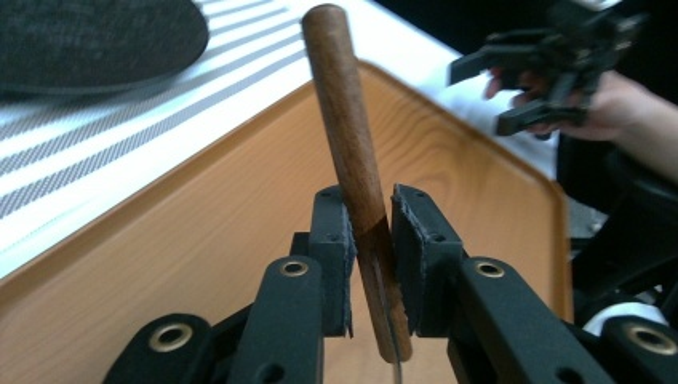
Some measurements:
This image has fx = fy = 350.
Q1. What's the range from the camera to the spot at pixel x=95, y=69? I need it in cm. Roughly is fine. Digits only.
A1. 23

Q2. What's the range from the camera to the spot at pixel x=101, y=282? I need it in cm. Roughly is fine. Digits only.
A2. 16

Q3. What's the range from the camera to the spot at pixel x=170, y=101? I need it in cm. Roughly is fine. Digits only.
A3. 25

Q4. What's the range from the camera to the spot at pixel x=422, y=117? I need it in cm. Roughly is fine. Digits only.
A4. 36

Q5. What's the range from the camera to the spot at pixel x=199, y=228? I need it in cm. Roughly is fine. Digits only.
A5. 19

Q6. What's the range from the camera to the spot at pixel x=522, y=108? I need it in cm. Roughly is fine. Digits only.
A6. 29

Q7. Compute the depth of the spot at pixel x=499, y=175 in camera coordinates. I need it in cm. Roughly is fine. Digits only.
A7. 34

